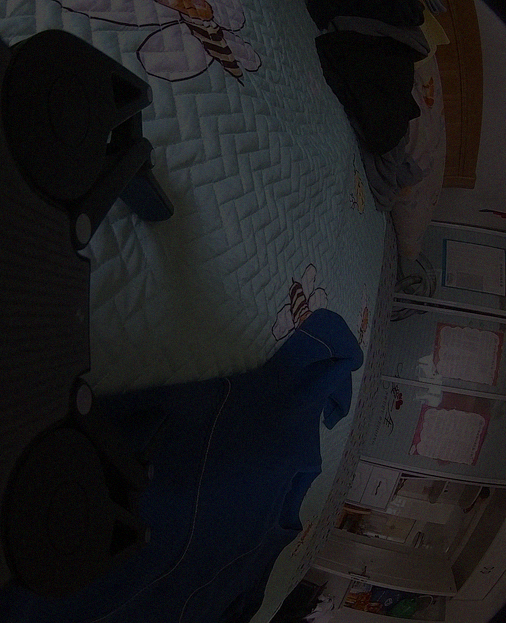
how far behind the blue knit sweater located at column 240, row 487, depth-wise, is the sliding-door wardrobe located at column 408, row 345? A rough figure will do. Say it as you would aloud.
one hundred eighty centimetres
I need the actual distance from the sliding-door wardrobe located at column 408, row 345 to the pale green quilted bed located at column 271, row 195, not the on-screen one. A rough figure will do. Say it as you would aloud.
two hundred twenty-eight centimetres
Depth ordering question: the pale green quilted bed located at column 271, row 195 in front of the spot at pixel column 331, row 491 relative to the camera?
yes
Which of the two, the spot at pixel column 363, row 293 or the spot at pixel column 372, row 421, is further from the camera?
the spot at pixel column 372, row 421
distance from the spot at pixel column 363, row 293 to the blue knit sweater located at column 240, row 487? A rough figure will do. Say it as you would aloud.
forty-nine centimetres
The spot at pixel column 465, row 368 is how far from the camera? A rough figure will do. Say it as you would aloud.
one hundred seventy-two centimetres
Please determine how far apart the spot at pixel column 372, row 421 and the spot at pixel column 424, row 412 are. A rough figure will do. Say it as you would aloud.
forty-five centimetres
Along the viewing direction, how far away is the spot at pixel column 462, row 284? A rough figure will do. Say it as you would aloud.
one hundred eighty-one centimetres
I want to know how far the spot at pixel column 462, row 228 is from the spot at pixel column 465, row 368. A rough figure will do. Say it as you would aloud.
one hundred sixteen centimetres
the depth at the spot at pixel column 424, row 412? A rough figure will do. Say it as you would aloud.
one hundred eighty-four centimetres
